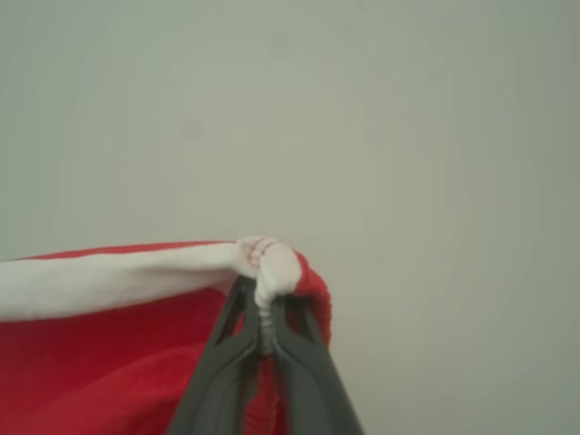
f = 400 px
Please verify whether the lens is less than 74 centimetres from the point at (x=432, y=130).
Yes
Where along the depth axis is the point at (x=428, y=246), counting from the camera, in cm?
Roughly 40.9 centimetres from the viewpoint.
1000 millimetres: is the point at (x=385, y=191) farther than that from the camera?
No
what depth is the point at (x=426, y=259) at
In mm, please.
Close to 410 millimetres.
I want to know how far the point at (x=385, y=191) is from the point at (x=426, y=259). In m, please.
Best guess: 0.081 metres.
